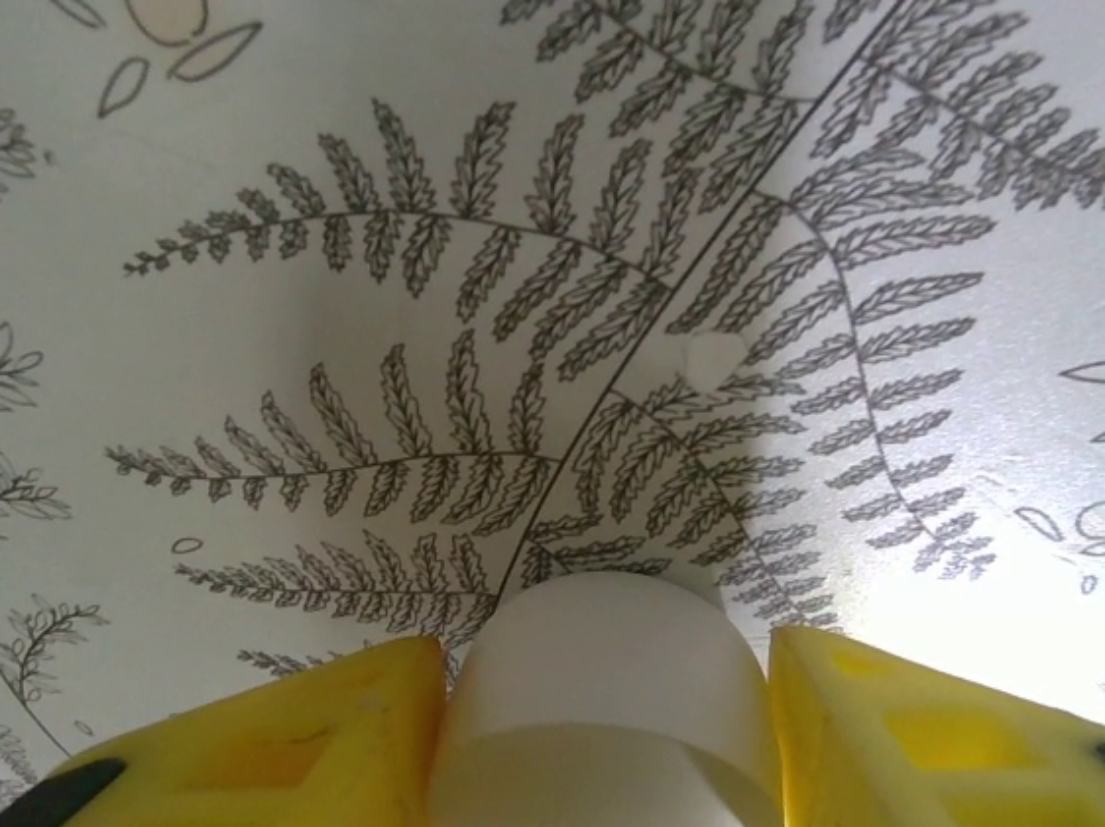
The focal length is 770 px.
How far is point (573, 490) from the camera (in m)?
0.09
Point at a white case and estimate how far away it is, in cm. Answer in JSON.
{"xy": [606, 743], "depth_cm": 6.9}
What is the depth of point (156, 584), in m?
0.11
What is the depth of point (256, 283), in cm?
7.8
